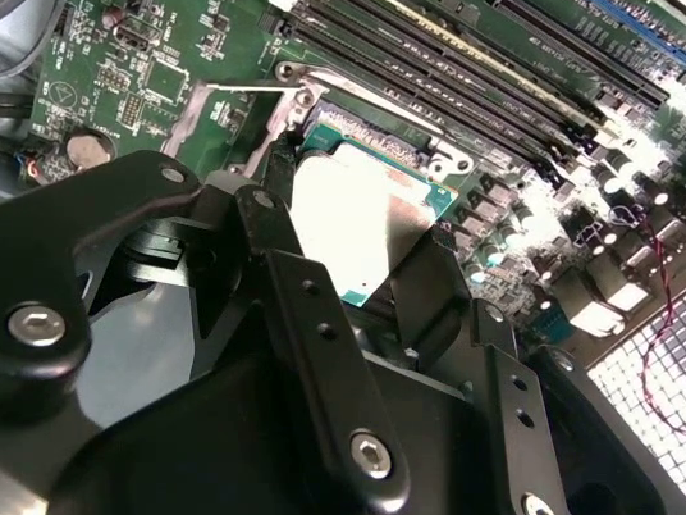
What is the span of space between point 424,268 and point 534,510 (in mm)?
89

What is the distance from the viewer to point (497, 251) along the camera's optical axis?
10.54 inches

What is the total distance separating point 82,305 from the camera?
0.068 meters

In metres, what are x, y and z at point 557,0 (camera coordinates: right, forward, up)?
(0.085, 0.199, 0.102)

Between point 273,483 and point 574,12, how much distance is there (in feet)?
0.699

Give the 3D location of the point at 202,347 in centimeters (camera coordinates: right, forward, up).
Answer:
(-3.0, 10.6, -1.9)

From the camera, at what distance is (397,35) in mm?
203

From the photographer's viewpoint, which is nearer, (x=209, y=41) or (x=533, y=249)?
(x=209, y=41)

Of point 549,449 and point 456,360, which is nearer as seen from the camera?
point 549,449

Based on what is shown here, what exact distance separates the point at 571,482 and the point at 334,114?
0.169 m

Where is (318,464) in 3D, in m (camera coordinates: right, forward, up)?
(-0.003, 0.063, -0.025)

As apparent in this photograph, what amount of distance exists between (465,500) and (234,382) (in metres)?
0.038

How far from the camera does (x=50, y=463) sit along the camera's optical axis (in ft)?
0.192

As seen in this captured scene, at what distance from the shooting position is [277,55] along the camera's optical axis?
0.691 ft

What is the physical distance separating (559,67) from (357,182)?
12.0 cm

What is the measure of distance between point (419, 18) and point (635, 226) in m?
0.145

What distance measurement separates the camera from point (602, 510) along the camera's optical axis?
9.6 cm

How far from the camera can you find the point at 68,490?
55 millimetres

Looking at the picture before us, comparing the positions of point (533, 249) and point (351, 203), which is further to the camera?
point (533, 249)

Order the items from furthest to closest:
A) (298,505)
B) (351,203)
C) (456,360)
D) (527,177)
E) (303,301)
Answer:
(527,177), (351,203), (456,360), (303,301), (298,505)

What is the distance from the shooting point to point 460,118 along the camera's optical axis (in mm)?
226

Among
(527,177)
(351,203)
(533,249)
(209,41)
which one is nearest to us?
(351,203)

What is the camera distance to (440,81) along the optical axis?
0.214 metres
